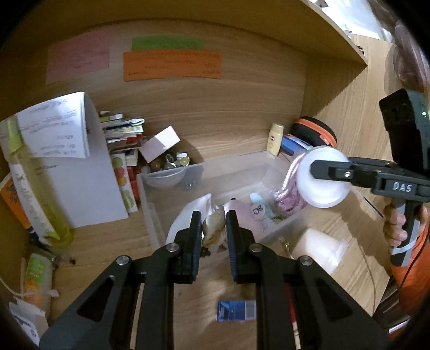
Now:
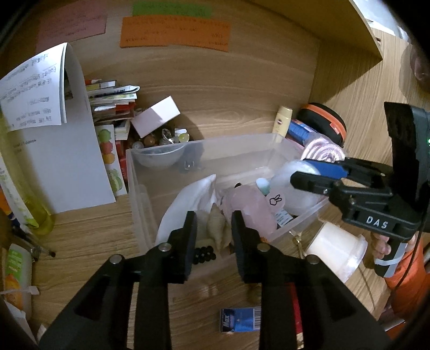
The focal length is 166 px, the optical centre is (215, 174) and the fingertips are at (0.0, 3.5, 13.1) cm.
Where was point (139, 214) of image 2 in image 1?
[150, 227]
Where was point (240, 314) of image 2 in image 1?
[234, 305]
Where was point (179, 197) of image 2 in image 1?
[183, 212]
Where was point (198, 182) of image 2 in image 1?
[199, 199]
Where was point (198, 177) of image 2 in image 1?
[199, 194]
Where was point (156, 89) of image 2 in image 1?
[159, 118]
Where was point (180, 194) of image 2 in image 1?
[184, 209]
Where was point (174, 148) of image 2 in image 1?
[177, 171]
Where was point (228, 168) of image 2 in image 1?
[226, 185]
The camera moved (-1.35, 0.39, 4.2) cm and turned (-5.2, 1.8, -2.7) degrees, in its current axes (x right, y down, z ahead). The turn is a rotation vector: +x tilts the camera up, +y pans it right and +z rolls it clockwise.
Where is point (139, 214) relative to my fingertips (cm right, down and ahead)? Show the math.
In image 1: (150, 227)
Lens distortion: small
Without the rotation = (150, 227) rotated by (5.2, -1.8, 2.7) degrees = (143, 208)
Parallax in y = 208 - 214 = -6 px, too small to triangulate
Estimated depth ≈ 11.6 cm
Right of the camera ≈ -5.8 cm
Down from the camera ≈ 3.1 cm
From the fingertips = (right, down, depth) - fingertips = (-5.8, 3.1, 11.6) - (0.0, 3.5, 13.1) = (-5.8, -0.4, -1.5) cm
Would the fingertips close on that exact spot? no
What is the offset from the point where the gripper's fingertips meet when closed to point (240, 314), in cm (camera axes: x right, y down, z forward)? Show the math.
In image 1: (234, 305)
Lens distortion: too large to triangulate
Estimated depth ≈ 11.4 cm
Right of the camera ≈ 2.4 cm
Down from the camera ≈ 13.2 cm
From the fingertips = (right, down, depth) - fingertips = (2.4, 13.2, 11.4) - (0.0, 3.5, 13.1) = (2.4, 9.7, -1.7) cm
Would the fingertips close on that exact spot? no
